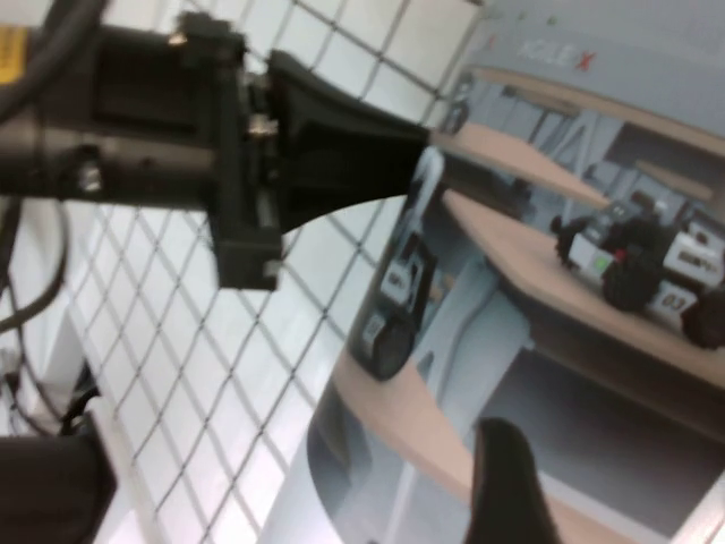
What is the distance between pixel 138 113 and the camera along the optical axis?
203 millimetres

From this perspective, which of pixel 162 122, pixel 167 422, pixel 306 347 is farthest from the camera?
pixel 167 422

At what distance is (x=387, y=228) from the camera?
0.309 metres

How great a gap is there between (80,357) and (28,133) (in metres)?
0.547

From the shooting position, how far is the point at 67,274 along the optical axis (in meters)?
0.636

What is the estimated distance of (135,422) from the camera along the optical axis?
1.614 ft

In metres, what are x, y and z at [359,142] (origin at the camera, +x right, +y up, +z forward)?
(0.000, 0.046, 0.220)

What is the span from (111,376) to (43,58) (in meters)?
0.384

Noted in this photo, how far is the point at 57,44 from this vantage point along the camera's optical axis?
7.55 inches

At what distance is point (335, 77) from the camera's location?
0.349 meters

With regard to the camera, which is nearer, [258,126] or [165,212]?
[258,126]

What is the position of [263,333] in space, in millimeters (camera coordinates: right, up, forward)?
(-54, -26, 378)

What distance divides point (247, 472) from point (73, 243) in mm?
353

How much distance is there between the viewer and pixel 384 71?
0.321 m

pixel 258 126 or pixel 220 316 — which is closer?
pixel 258 126

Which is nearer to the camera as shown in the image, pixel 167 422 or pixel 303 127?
pixel 303 127

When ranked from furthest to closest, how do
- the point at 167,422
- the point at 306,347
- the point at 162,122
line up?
1. the point at 167,422
2. the point at 306,347
3. the point at 162,122

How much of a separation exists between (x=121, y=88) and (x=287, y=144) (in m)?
0.050

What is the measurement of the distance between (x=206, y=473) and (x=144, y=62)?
10.75 inches

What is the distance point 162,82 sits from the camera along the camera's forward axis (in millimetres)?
205

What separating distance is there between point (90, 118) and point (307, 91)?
65 mm

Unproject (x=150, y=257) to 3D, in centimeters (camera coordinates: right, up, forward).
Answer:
(-15.3, 2.1, 50.1)

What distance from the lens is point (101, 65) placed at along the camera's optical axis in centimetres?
19.8
